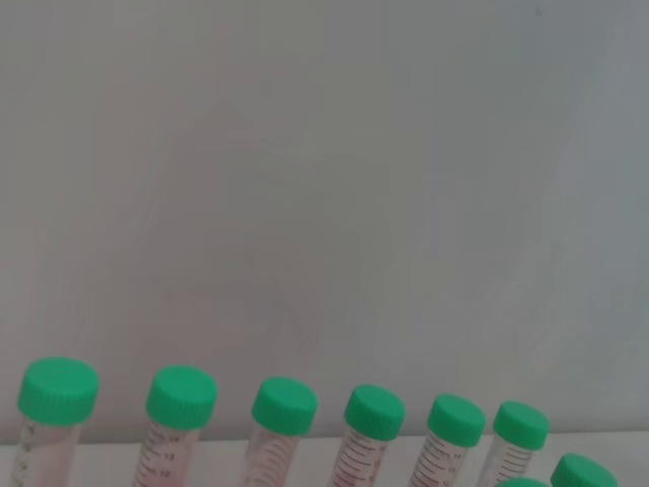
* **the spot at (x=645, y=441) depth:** 58 cm
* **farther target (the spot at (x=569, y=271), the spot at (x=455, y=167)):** the spot at (x=569, y=271)
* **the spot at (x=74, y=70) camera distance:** 30 cm
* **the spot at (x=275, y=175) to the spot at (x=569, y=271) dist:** 26 cm
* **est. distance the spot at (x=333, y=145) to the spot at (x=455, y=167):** 9 cm
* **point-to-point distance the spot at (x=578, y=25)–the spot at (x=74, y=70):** 31 cm
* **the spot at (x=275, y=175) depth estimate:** 35 cm
